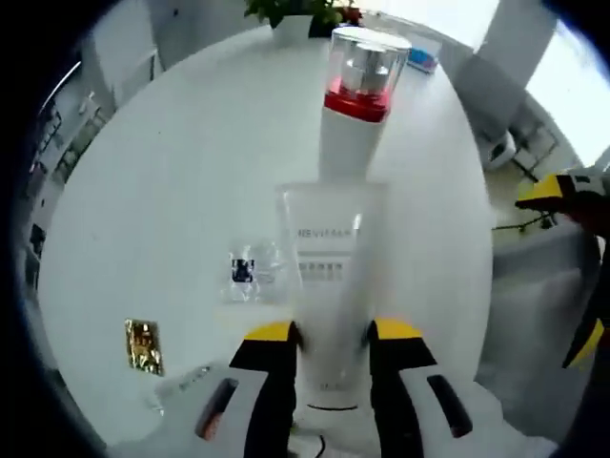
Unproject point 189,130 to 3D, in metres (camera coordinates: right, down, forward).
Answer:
(-0.238, -0.184, 0.261)

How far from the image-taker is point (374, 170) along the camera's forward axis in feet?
0.796

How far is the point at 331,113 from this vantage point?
0.335ft

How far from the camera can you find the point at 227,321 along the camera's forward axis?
0.163 meters

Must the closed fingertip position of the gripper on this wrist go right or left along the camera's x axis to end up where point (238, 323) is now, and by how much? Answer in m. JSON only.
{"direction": "left", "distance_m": 0.078}

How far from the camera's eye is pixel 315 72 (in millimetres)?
356

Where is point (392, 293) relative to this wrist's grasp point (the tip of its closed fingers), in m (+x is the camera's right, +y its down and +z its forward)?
(0.069, 0.007, 0.061)

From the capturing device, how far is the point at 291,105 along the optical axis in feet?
0.953

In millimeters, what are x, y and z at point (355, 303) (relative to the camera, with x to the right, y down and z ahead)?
(17, 38, 106)

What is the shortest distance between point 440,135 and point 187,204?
42.0 cm

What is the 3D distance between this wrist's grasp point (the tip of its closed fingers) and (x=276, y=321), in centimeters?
6.6

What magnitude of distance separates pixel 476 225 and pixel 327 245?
238mm

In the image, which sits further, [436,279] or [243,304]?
[436,279]

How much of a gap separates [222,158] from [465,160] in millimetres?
392

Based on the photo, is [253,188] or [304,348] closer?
[304,348]

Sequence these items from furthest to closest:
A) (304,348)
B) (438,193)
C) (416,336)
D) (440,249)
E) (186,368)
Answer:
(438,193) > (440,249) > (186,368) > (304,348) > (416,336)

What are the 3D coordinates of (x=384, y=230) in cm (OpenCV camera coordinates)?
(6.4, -0.5, 21.1)

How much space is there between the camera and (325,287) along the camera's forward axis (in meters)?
0.107

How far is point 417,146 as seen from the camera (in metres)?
0.273

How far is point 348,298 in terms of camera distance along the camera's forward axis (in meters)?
0.105

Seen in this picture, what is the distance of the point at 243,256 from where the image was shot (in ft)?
0.620

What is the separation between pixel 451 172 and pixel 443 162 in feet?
0.065

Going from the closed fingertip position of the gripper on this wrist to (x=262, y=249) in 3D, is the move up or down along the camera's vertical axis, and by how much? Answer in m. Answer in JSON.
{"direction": "up", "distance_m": 0.036}

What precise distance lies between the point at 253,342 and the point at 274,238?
5.08 inches

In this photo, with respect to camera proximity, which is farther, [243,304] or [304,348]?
[243,304]

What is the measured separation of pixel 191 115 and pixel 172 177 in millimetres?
167

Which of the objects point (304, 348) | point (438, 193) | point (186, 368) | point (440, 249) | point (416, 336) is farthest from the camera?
point (438, 193)
